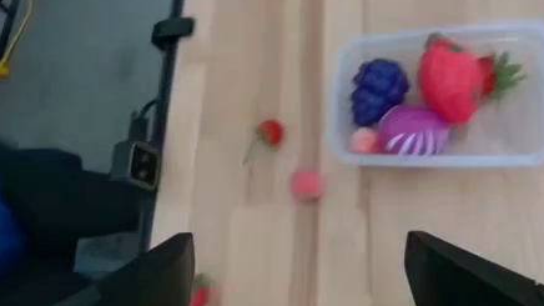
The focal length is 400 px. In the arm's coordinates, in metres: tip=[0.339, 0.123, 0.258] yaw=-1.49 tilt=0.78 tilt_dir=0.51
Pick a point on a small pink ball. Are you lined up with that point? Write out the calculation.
Small pink ball: at (306, 179)
Going straight down, the gripper lands at: (390, 295)
Gap right in the image ≈ -0.063 m
Gap up in the image ≈ 0.103 m
Image right, in the arm's axes = (cos(yaw), sin(yaw)) = (cos(-1.49), sin(-1.49)) = (0.081, -0.997)
Image up, in the arm's axes = (-sin(yaw), cos(yaw)) = (0.997, 0.081)
Move = gap right × image right + gap up × image up = -0.063 × (0.081, -0.997) + 0.103 × (0.997, 0.081) = (0.098, 0.071) m
New position = tip + move = (0.339, 0.123) + (0.098, 0.071) = (0.437, 0.194) m
Distance to move = √(0.098² + 0.071²) = 0.121 m
Lined up (within 0.02 m)? 0.121 ≥ 0.02, so no
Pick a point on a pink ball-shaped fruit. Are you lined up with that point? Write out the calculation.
Pink ball-shaped fruit: at (412, 129)
Going straight down, the gripper lands at: (390, 295)
Gap right in the image ≈ 0.034 m
Gap up in the image ≈ 0.127 m
Image right, in the arm's axes = (cos(yaw), sin(yaw)) = (cos(-1.49), sin(-1.49)) = (0.081, -0.997)
Image up, in the arm's axes = (-sin(yaw), cos(yaw)) = (0.997, 0.081)
Move = gap right × image right + gap up × image up = 0.034 × (0.081, -0.997) + 0.127 × (0.997, 0.081) = (0.129, -0.024) m
New position = tip + move = (0.339, 0.123) + (0.129, -0.024) = (0.468, 0.099) m
Distance to move = √(0.129² + (-0.024)²) = 0.131 m
Lined up (within 0.02 m)? 0.131 ≥ 0.02, so no
